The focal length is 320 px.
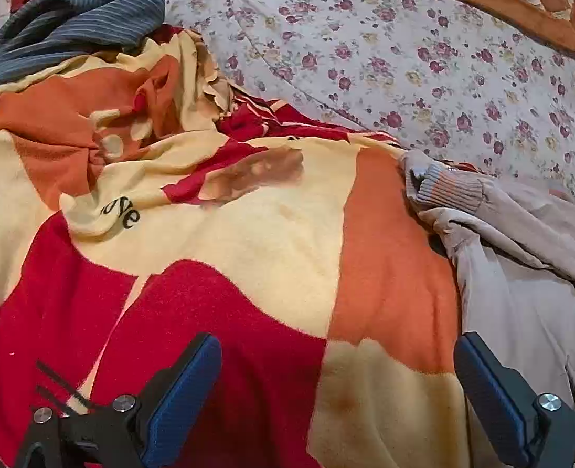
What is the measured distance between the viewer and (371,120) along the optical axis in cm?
45.6

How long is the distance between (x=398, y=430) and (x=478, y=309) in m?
0.090

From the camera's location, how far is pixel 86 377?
122 mm

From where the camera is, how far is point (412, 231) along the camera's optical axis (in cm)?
24.3

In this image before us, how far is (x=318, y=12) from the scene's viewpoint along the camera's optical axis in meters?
0.468

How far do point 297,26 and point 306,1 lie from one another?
0.063 meters

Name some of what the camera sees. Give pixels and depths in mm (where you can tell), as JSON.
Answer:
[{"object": "grey striped garment", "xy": [77, 21]}, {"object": "jacket", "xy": [574, 314], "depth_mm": 163}, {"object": "ribbed cuff", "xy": [449, 191], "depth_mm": 230}]

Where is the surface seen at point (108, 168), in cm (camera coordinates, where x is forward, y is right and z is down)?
(25.4, -16.2, -5.8)

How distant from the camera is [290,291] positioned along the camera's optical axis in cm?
17.9

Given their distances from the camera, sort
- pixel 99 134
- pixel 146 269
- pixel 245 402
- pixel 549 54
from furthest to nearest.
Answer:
pixel 549 54, pixel 99 134, pixel 146 269, pixel 245 402

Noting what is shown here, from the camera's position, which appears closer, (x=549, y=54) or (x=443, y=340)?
(x=443, y=340)

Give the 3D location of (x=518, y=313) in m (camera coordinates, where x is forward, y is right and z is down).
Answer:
(0.165, 0.147, 0.051)

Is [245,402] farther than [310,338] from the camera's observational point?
No

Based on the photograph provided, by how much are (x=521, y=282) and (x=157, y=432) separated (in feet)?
0.781

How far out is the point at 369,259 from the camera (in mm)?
205

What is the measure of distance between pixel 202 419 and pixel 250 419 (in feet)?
0.062

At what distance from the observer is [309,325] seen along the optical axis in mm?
165

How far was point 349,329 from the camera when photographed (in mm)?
160
